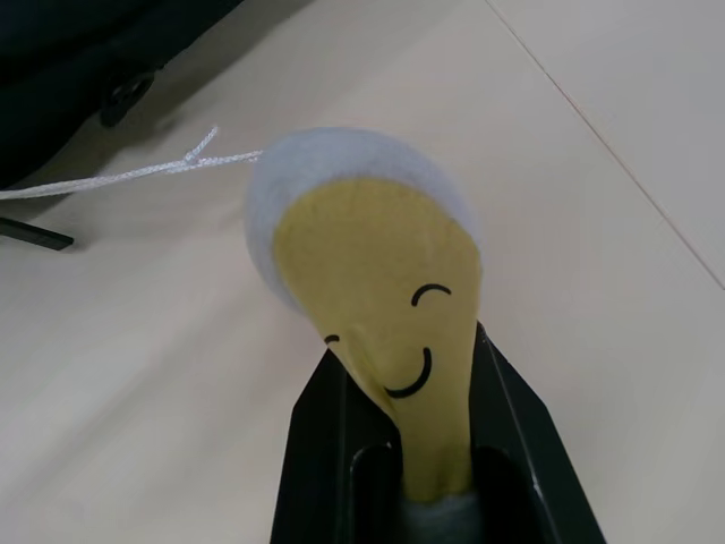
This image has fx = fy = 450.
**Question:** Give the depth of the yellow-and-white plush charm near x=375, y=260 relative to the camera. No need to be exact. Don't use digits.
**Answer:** sixty-seven millimetres

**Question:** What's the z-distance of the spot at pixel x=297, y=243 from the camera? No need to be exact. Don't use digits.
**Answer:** seventy-one millimetres

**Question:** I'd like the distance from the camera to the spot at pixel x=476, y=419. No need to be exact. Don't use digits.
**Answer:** sixty-one millimetres

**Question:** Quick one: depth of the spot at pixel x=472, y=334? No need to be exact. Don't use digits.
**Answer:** sixty-five millimetres

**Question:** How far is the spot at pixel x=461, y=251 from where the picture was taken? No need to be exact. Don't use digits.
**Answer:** sixty-nine millimetres

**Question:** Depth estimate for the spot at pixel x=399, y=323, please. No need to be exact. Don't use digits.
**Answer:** sixty-two millimetres

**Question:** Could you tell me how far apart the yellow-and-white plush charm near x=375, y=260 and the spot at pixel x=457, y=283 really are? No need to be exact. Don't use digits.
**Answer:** thirteen millimetres

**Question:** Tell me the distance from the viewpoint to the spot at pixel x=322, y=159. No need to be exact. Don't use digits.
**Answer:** eighty-four millimetres

